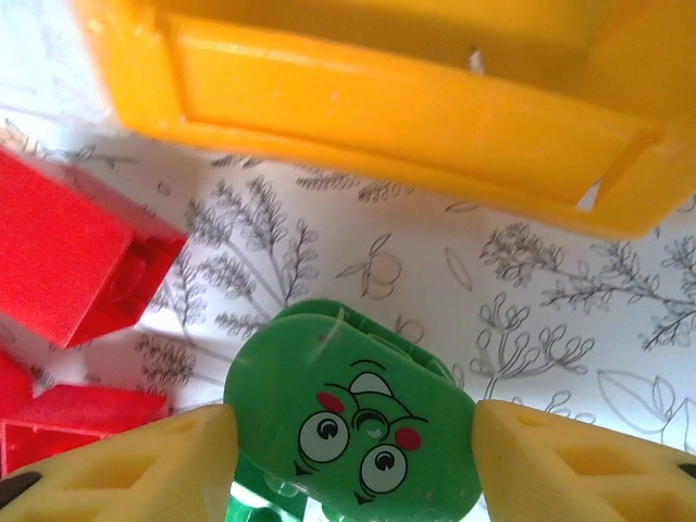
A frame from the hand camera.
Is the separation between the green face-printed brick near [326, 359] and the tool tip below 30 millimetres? Yep
